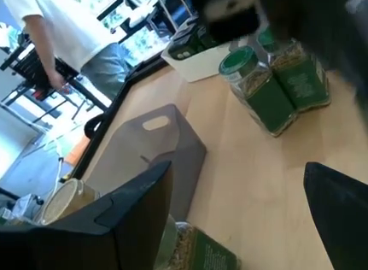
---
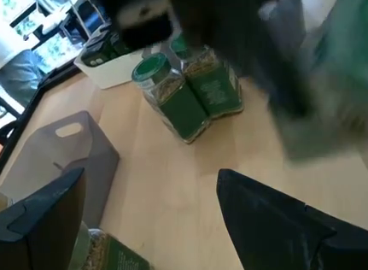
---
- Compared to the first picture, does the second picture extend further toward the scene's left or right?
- Right.
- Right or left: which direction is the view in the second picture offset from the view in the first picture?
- Right.
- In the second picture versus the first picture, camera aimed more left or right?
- Right.
